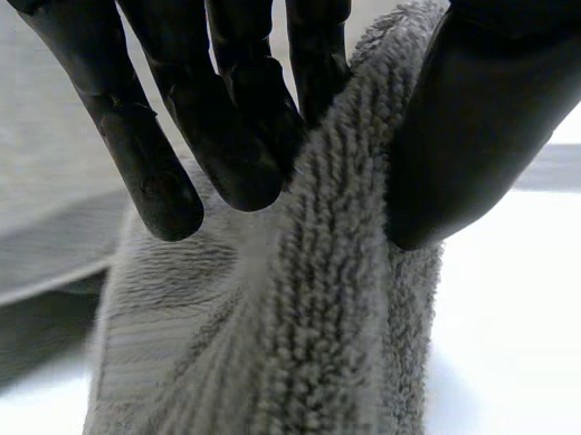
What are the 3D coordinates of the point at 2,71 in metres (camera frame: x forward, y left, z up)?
(0.546, 0.350, 0.178)

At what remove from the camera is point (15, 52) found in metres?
0.550

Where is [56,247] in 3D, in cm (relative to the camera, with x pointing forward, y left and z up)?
(59.7, 31.6, -4.0)

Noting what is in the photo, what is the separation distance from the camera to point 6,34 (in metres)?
0.544

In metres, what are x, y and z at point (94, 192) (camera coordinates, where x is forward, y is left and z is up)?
(0.617, 0.272, 0.035)

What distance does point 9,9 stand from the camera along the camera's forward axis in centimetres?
54.5

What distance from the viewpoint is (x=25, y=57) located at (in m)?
0.556

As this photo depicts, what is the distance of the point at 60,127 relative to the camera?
586 mm

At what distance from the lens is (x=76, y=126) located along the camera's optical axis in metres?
0.596

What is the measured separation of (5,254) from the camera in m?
0.565

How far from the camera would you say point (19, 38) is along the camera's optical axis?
21.72 inches

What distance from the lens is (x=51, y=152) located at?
58.4cm
